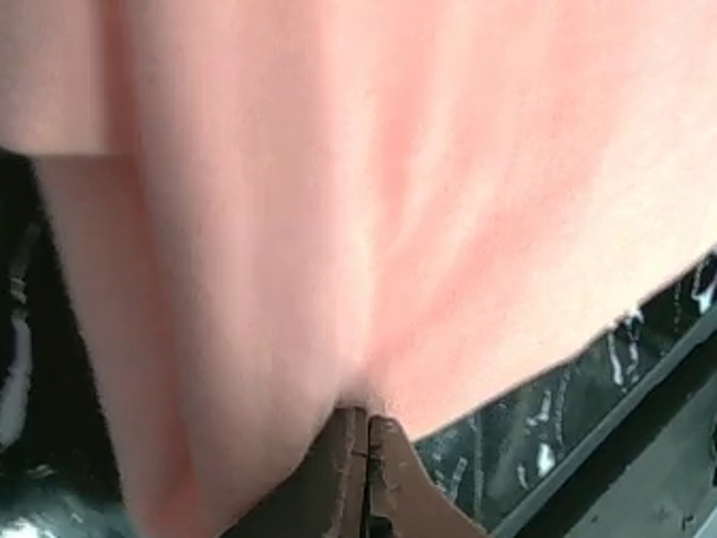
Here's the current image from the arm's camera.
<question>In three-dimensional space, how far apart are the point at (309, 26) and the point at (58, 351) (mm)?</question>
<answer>54 millimetres</answer>
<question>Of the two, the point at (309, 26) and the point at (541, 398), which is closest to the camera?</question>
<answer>the point at (309, 26)</answer>
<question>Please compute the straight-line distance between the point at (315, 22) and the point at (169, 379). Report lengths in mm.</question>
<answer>50 millimetres</answer>
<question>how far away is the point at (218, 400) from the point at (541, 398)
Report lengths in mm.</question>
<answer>138 millimetres</answer>
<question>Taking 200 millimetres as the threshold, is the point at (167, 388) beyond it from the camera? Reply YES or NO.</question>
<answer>NO</answer>
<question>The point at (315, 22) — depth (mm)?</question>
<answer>103 millimetres</answer>
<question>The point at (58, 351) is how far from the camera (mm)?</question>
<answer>112 millimetres</answer>
